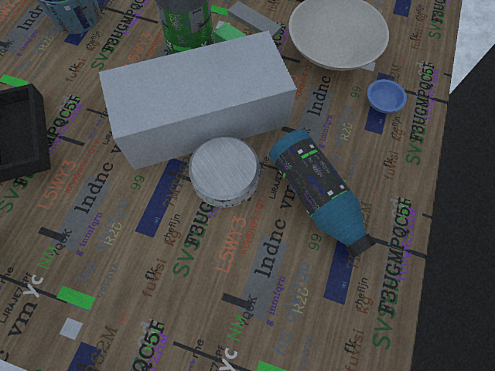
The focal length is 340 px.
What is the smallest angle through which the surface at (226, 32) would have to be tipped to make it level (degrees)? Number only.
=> 0
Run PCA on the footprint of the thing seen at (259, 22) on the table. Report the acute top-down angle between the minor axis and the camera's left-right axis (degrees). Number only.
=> 54
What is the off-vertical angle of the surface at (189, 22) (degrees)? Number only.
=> 0
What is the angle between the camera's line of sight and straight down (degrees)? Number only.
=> 23
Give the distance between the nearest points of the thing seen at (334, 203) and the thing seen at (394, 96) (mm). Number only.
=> 114
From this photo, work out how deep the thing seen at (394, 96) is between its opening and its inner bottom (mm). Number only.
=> 10
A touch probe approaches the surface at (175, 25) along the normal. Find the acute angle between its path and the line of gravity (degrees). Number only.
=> 90
